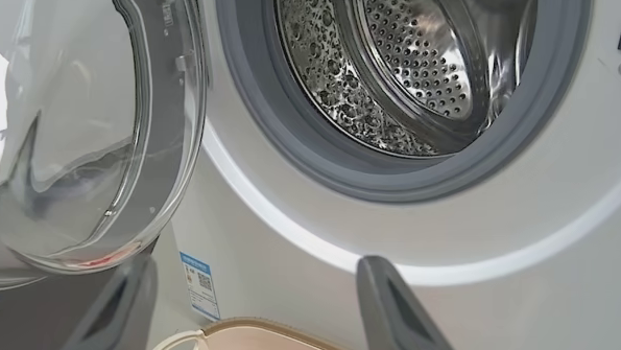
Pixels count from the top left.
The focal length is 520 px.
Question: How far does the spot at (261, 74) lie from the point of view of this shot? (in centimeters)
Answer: About 55.3 centimeters.

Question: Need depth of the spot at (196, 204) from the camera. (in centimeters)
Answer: It's 65.9 centimeters away.

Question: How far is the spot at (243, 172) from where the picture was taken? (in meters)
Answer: Roughly 0.588 meters.

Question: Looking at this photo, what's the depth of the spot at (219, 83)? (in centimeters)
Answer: Estimated at 56.4 centimeters.

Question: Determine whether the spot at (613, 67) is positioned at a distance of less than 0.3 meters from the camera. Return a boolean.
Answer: False

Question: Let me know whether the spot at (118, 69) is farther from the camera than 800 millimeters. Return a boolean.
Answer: False

